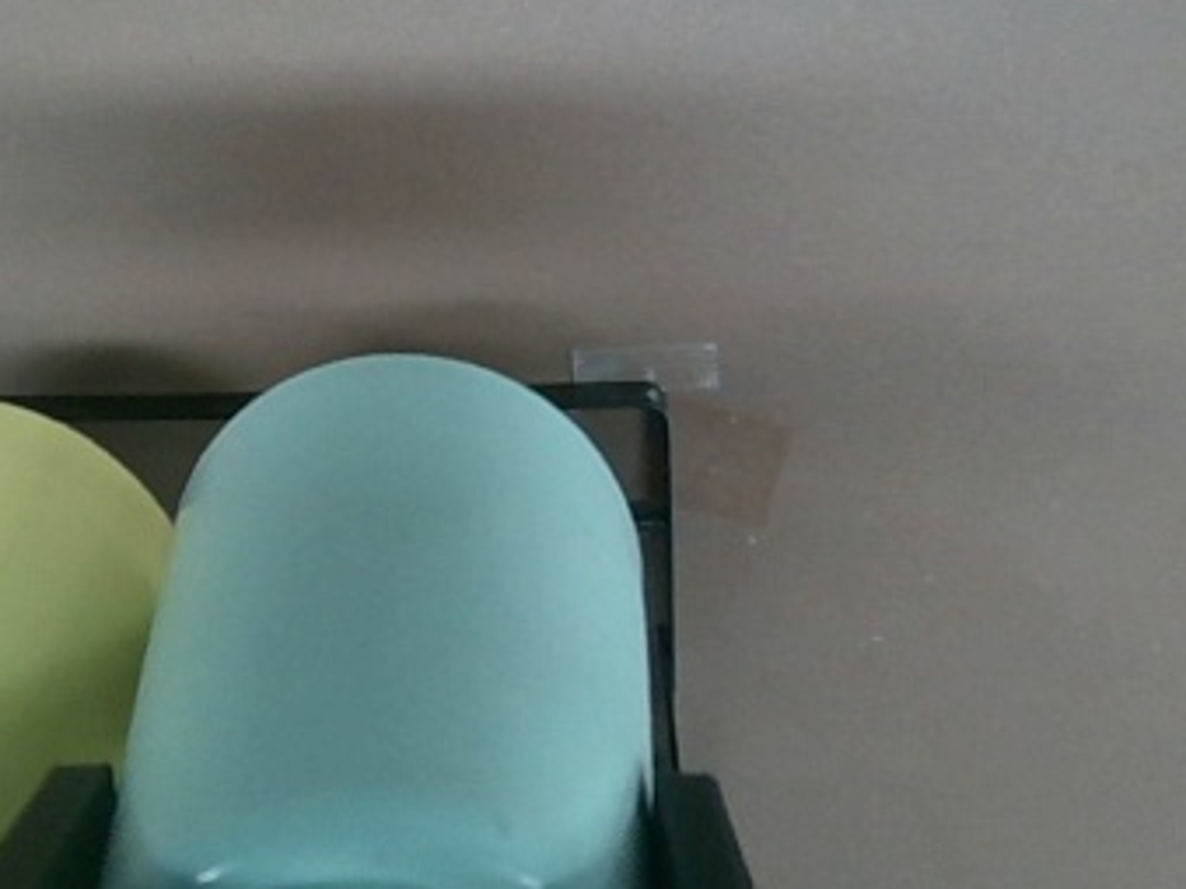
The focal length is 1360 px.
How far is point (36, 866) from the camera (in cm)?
13.2
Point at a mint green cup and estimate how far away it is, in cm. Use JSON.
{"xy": [390, 694], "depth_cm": 13.6}
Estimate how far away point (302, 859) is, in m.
0.12
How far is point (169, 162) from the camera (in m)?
0.28
